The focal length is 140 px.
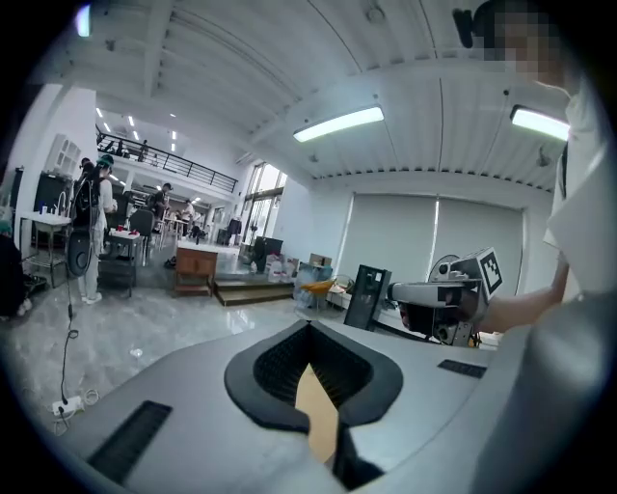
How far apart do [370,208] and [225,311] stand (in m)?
3.305

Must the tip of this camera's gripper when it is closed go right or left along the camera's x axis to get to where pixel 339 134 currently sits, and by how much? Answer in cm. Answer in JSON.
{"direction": "right", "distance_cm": 43.4}

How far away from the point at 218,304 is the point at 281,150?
3.137 metres

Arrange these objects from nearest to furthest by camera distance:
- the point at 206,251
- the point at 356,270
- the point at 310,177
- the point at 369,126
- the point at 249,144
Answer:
the point at 369,126
the point at 206,251
the point at 249,144
the point at 356,270
the point at 310,177

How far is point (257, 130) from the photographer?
6.713ft

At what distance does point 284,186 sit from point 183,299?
4.163 meters

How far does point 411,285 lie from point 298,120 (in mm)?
2516

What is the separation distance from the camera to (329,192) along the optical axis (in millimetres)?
3502

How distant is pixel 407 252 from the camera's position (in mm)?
2410

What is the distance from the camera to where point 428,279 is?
6.731 feet

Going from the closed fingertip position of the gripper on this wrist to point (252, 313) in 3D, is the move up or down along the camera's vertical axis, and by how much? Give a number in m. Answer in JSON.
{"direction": "down", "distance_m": 0.996}

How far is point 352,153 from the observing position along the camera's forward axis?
2344 millimetres

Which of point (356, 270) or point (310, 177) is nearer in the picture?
point (356, 270)

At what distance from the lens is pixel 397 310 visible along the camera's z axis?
217.7 cm

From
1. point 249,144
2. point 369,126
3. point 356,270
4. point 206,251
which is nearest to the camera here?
point 369,126

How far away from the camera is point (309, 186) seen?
372.9cm

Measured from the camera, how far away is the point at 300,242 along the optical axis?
3865mm

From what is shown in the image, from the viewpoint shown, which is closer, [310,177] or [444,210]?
[444,210]

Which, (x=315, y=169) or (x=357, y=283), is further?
(x=315, y=169)

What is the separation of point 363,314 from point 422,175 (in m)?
2.642

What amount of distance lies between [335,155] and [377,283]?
2405mm

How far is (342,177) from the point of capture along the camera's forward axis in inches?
127.66

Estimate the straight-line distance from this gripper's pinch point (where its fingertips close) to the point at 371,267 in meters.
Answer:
2.022

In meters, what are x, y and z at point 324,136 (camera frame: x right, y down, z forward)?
(0.210, -1.789, 2.061)

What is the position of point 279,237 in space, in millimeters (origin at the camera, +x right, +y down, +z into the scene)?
(-1023, -206, 4448)

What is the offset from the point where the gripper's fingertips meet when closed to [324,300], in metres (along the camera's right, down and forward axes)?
(0.258, 1.128, 2.795)

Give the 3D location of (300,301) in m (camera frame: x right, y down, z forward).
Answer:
(-0.232, 1.165, 2.813)
